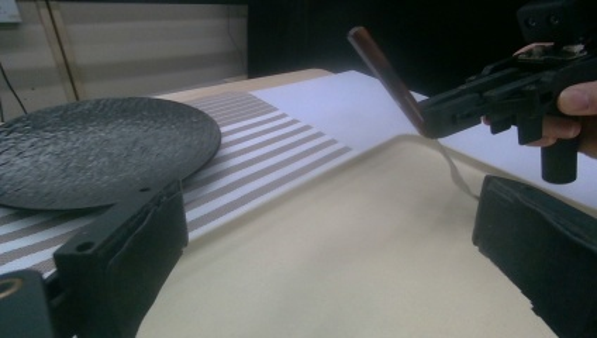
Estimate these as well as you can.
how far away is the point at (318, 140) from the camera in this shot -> approximately 38.8 cm
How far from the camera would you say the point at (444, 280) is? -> approximately 22.4 cm
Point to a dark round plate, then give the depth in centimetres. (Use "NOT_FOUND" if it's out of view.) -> (99, 148), 30.7 cm
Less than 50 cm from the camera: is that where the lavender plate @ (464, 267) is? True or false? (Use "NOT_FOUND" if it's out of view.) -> NOT_FOUND
